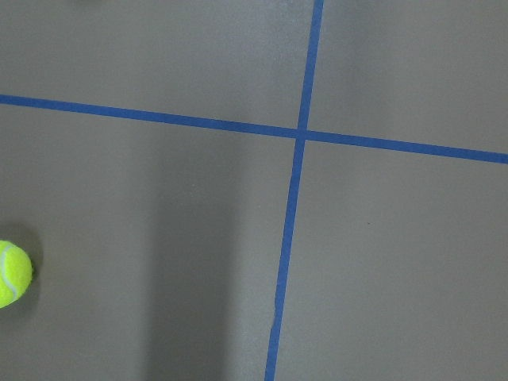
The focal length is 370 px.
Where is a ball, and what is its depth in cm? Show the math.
Position in the image: (14, 261)
Opposite edges: (16, 246), (16, 300)
Size in pixels = 300 - 246 = 54 px
True size: about 5.4 cm
Distance from the camera = focal length * true size / size in pixels = 370 * 5.4 / 54 = 37.0 cm
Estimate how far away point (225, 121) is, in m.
0.395
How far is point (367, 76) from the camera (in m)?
0.389
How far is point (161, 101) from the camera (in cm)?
39.9
